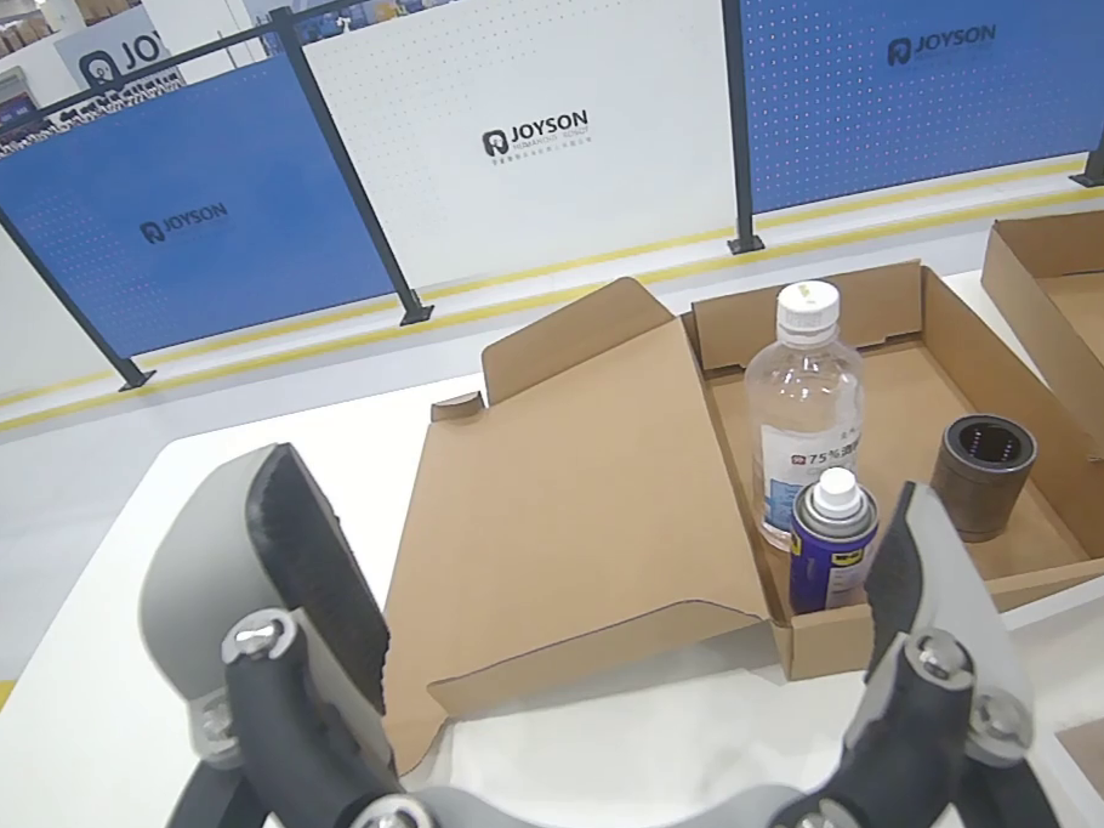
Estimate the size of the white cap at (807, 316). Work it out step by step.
True size ≈ 3.1 cm
Edges: (807, 282), (807, 344)
Size in the image = 344 - 282 = 62 px
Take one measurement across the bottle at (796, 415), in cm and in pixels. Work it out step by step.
True size ≈ 5.9 cm
Edges: (751, 418), (861, 411)
Size in the image = sqrt((861 - 751)^2 + (418 - 411)^2) = 110 px
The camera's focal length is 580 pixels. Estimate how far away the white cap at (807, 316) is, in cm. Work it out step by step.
Distance from the camera = focal length * true size / size in the image = 580 * 3.1 / 62 = 29.0 cm
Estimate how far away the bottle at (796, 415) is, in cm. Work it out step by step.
Distance from the camera = focal length * true size / size in the image = 580 * 5.9 / 110 = 31.1 cm
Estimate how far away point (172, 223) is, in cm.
225.1
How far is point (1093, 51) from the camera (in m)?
1.967
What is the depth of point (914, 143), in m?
2.211
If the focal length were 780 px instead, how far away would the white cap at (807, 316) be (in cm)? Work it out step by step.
Distance from the camera = focal length * true size / size in the image = 780 * 3.1 / 62 = 39.0 cm
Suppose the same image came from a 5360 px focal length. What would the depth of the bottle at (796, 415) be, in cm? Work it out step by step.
Distance from the camera = focal length * true size / size in the image = 5360 * 5.9 / 110 = 287.5 cm
